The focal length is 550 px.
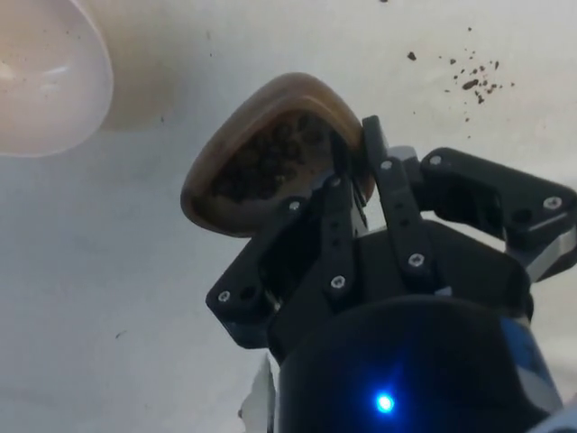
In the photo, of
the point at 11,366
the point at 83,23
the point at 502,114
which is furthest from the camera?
the point at 11,366

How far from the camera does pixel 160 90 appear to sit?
39.1cm

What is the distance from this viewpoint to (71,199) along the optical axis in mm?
442

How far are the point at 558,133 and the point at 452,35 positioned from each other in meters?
0.135

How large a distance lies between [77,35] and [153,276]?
0.741ft

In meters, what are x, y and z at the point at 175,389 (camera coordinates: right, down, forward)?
(-0.129, 0.183, 0.618)

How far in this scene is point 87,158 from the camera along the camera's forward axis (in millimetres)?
419

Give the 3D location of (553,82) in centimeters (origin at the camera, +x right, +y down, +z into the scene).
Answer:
(19.9, -10.9, 42.0)

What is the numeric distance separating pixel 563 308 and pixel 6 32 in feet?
1.888

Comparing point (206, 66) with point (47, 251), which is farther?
point (47, 251)

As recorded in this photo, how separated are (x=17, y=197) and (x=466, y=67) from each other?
357 millimetres

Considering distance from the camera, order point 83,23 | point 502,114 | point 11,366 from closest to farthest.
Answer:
point 83,23 → point 502,114 → point 11,366

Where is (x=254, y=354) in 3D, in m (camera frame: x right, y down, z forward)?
(-0.039, 0.139, 0.594)

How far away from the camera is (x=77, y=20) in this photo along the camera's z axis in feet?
1.145

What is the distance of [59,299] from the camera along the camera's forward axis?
20.12 inches

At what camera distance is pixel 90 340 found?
0.551 m

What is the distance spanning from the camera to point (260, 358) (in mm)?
599

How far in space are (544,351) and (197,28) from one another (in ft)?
1.741

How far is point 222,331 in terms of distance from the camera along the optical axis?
0.563m

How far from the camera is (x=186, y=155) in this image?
16.80 inches

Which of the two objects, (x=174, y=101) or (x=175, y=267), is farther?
(x=175, y=267)

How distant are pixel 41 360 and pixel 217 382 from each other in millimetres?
184

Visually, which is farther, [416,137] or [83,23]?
[416,137]
